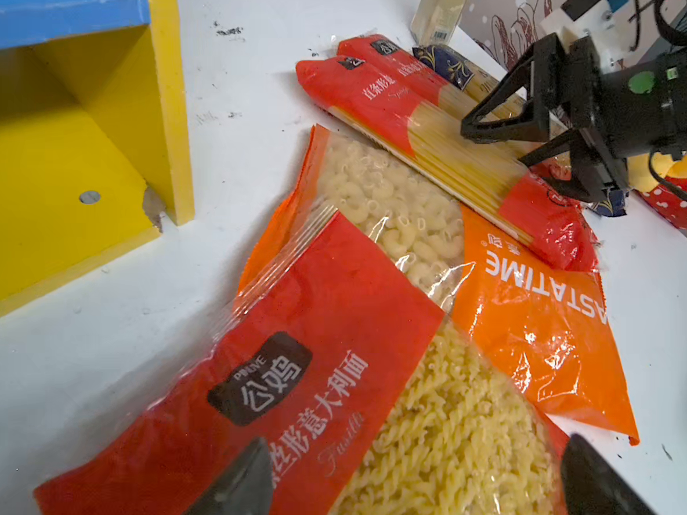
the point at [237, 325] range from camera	21.8 cm.
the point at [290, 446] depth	18.4 cm.
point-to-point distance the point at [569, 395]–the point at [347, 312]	15.9 cm.
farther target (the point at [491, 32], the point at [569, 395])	The point at [491, 32].
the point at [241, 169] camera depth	31.5 cm.
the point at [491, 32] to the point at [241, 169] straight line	49.9 cm.
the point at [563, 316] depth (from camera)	26.1 cm.
